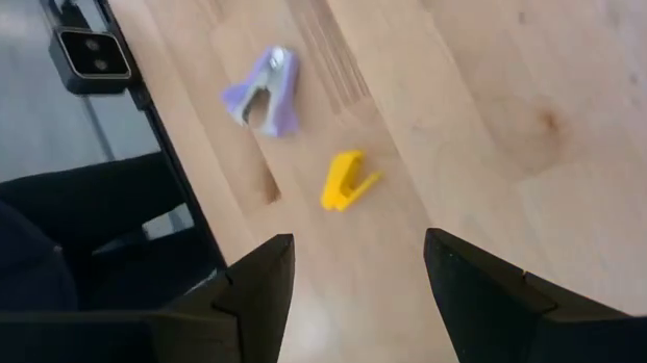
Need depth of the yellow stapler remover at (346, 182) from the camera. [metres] ~0.202 metres
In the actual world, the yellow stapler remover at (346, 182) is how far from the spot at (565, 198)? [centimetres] ~11.0 centimetres
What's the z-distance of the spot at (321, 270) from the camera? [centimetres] ~24.6 centimetres
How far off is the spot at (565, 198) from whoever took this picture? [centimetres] ~15.8 centimetres
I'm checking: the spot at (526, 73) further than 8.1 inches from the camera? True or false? false
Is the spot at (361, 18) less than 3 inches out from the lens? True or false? false
